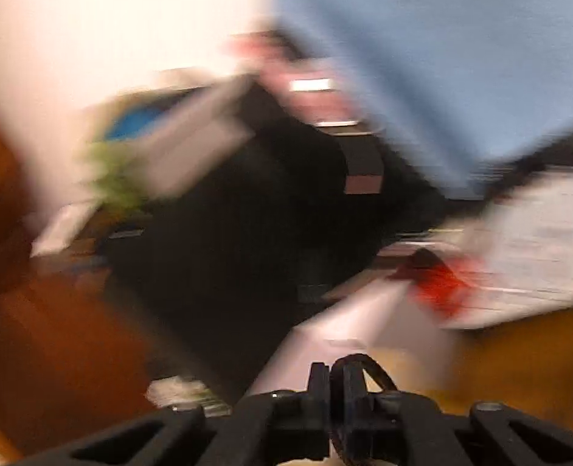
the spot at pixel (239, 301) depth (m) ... 0.695
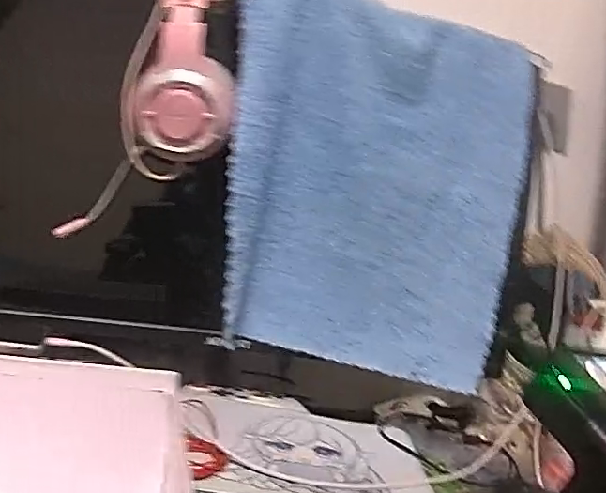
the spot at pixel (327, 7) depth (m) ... 0.643
